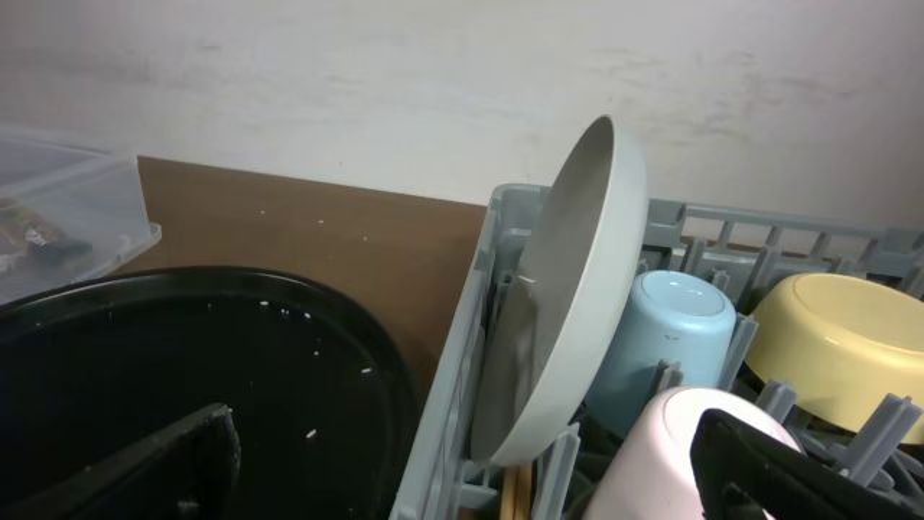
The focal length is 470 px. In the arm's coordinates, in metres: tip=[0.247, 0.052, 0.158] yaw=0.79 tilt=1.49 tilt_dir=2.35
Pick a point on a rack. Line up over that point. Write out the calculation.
Rack: pixel (449, 389)
Going straight down, the gripper lands: below the image
Offset right in the image ≈ 0.000 m
Offset up in the image ≈ 0.075 m
Image right, in the arm's axes = (cos(yaw), sin(yaw)) = (cos(0.79), sin(0.79)) = (0.704, 0.710)
Image up, in the arm's axes = (-sin(yaw), cos(yaw)) = (-0.710, 0.704)
Move = offset right × image right + offset up × image up = 0.000 × (0.704, 0.710) + 0.075 × (-0.710, 0.704) = (-0.053, 0.053) m
Target = tip + move = (0.247, 0.052) + (-0.053, 0.053) = (0.194, 0.105) m
Length of the move = √((-0.053)² + 0.053²) = 0.075 m
Lined up already (within 0.02 m)? 0.075 ≥ 0.02, so no
